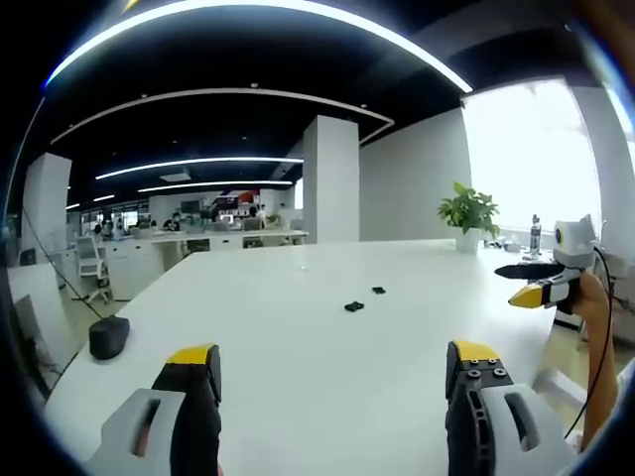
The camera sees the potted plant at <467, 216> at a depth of 89.4 centimetres.
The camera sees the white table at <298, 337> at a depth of 25.1 centimetres.
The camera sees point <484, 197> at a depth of 85.8 centimetres.
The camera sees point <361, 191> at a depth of 422.3 centimetres.
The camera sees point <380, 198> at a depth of 368.9 centimetres.
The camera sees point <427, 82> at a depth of 180.0 centimetres.
